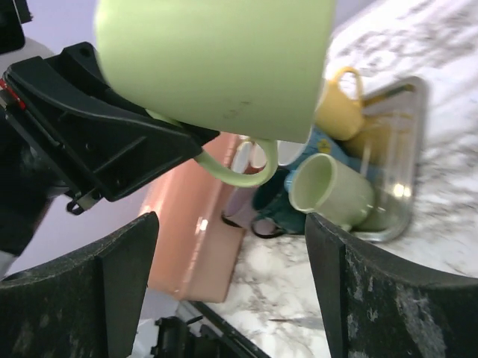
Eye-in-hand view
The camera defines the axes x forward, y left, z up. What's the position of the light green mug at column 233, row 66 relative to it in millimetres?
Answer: (115, 3, 45)
